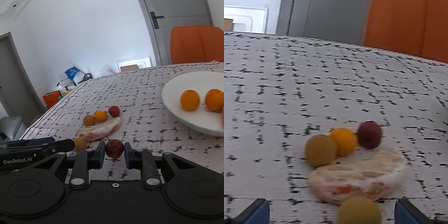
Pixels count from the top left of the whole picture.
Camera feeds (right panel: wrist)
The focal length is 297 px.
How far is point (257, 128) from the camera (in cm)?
24.8
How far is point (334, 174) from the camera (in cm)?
20.6
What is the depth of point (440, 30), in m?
0.842
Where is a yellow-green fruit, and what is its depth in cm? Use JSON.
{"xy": [359, 216], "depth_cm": 17.4}
